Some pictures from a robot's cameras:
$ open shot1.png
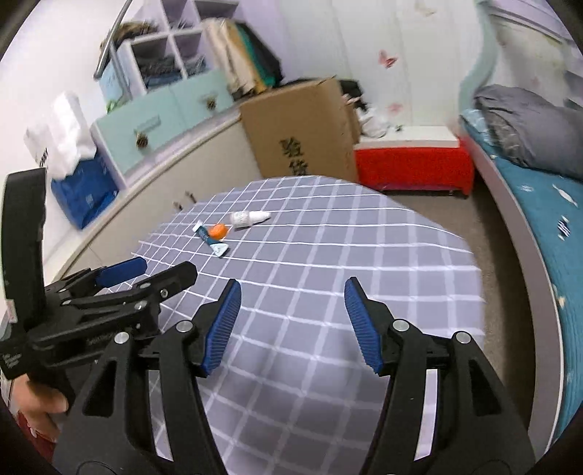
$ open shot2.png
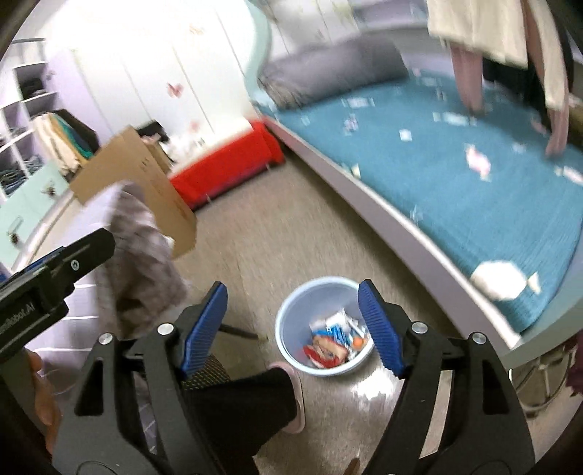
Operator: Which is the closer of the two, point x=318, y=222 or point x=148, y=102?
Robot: point x=318, y=222
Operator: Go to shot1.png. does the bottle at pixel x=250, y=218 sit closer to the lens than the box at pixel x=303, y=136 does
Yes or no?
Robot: yes
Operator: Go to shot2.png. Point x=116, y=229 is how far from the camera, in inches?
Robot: 10.6 in
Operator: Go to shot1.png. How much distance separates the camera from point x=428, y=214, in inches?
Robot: 47.2 in
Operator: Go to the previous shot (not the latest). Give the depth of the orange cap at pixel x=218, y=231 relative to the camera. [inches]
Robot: 13.4 in
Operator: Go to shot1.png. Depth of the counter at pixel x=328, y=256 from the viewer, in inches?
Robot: 10.0 in
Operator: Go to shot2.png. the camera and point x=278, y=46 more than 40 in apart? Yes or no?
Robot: yes
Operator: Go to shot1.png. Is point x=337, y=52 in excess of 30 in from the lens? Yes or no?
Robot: yes
